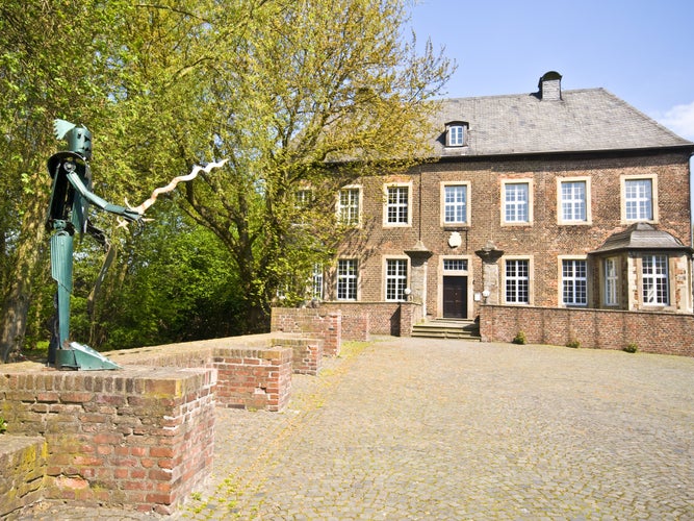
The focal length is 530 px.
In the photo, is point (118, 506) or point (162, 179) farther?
point (162, 179)

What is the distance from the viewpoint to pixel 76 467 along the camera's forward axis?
3.80 m

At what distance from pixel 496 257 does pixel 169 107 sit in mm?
15812

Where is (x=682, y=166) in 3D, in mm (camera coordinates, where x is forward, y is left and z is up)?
(23986, -14845, 4176)

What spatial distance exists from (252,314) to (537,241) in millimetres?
13836

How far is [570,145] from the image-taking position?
25217 millimetres

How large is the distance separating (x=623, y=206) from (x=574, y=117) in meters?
5.41

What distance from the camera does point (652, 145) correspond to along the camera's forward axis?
24.1 m

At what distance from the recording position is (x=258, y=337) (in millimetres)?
10808

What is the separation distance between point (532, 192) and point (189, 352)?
21.9 meters

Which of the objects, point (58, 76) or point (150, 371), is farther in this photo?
point (58, 76)

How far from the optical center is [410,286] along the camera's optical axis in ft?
77.4

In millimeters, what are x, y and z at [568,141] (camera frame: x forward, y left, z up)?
(25467, -10479, 5641)

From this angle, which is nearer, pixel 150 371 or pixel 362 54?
pixel 150 371

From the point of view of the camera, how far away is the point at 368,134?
19.1 metres

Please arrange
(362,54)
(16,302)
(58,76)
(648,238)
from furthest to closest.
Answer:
(648,238)
(362,54)
(16,302)
(58,76)

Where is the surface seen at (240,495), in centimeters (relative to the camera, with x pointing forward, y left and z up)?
(435, 87, -193)

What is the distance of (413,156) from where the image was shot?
2267 centimetres

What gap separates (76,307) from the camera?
19.8 m

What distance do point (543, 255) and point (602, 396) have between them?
54.1 feet

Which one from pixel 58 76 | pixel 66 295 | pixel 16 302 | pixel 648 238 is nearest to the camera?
pixel 66 295

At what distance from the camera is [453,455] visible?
5.60 m

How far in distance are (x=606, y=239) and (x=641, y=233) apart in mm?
1880
